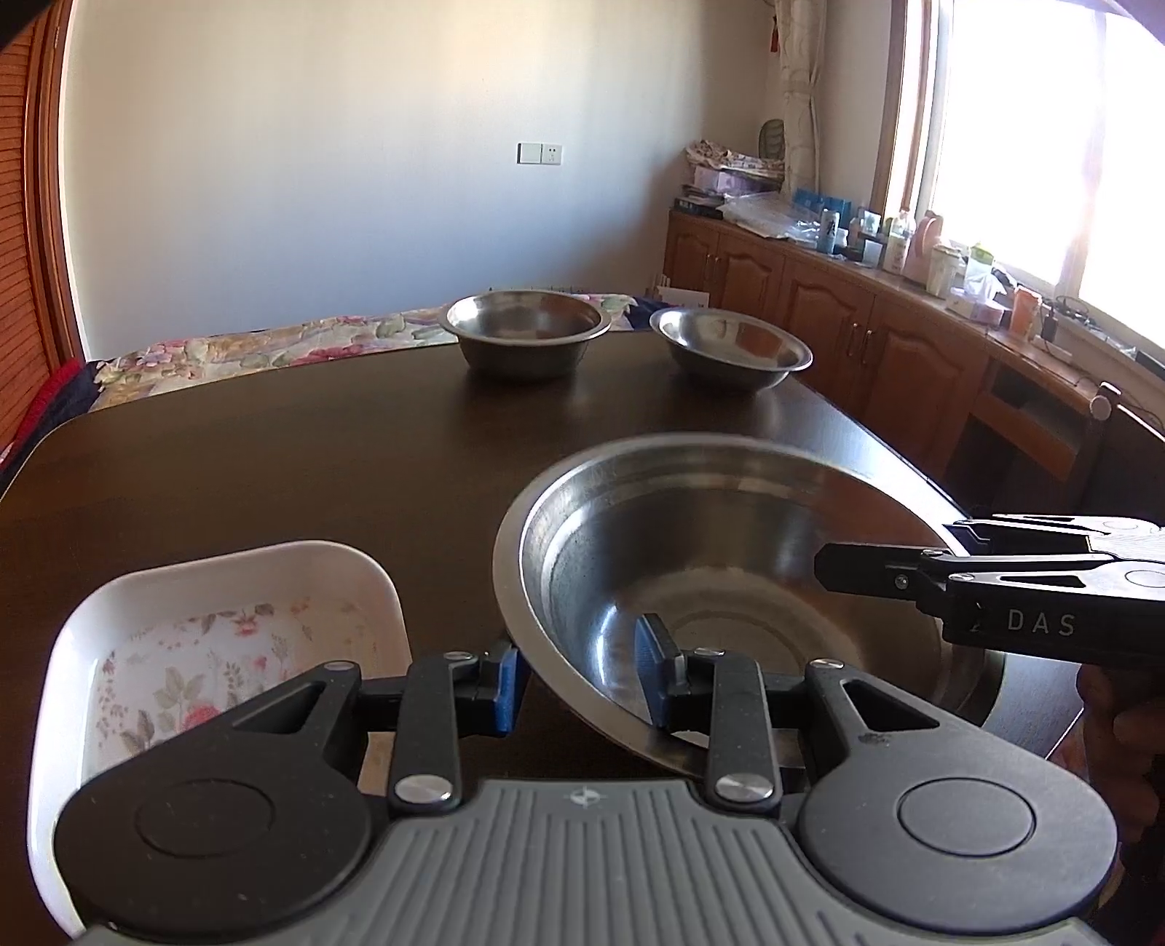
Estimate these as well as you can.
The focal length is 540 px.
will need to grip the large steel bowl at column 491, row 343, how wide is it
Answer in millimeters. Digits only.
98
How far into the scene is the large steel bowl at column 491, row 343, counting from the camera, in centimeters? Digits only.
34
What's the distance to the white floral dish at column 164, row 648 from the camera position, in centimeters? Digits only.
16
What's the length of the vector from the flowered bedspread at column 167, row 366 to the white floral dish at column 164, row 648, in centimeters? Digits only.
119
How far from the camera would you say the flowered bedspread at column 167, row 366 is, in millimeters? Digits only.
951
